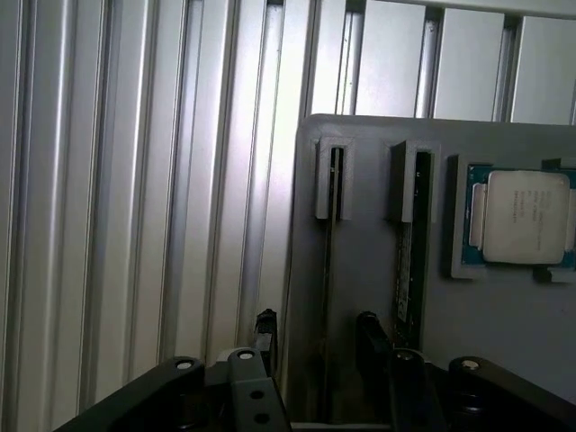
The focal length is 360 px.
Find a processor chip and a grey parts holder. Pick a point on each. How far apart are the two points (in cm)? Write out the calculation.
Processor chip: at (526, 209), depth: about 15.8 cm
Grey parts holder: at (508, 319), depth: about 17.4 cm
Difference across the image: about 5.4 cm
Depth difference = 17.4 - 15.8 = 1.6 cm
Total distance = sqrt(difference across the image^2 + depth difference^2) = sqrt(5.4^2 + 1.6^2) = 5.6 cm
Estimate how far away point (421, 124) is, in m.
0.170
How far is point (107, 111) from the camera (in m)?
0.178
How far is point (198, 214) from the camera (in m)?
0.178
